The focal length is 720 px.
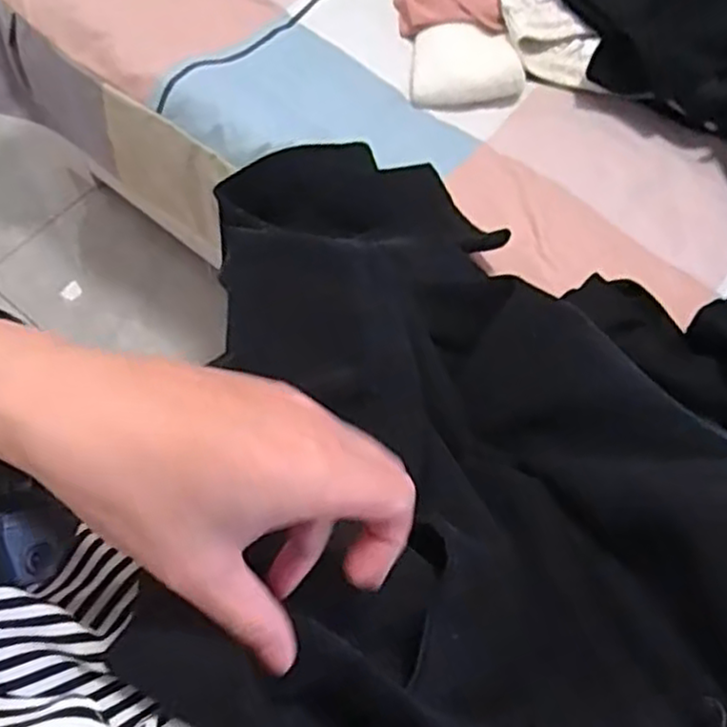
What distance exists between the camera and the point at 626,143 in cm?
89.3

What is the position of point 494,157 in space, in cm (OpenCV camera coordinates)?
(15.2, -23.6, 85.4)

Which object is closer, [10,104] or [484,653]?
[484,653]

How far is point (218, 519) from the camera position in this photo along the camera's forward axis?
0.222 m

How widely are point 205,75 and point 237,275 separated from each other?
1.232ft

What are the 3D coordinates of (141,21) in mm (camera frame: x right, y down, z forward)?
(-266, -407, 898)

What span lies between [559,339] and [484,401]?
0.075 meters

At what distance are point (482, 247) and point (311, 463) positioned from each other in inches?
20.17

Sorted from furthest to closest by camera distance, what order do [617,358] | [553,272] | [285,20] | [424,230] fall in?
[285,20] → [553,272] → [424,230] → [617,358]

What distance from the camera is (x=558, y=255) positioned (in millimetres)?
814

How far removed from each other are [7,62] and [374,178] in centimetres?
54.3

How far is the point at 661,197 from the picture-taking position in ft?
2.876

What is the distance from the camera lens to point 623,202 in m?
0.887

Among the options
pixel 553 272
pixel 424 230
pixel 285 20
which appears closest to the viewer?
pixel 424 230

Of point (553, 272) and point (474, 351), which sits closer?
point (474, 351)

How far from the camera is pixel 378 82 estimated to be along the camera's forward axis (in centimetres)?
90.6

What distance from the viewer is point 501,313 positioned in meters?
0.591

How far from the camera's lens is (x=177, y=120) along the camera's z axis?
853mm

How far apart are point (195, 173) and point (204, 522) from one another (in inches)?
27.92

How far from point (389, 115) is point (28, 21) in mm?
445

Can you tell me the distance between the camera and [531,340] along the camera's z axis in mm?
565

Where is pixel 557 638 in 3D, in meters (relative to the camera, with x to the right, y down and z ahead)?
(0.111, 0.158, 0.397)

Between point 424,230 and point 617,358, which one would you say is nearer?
point 617,358
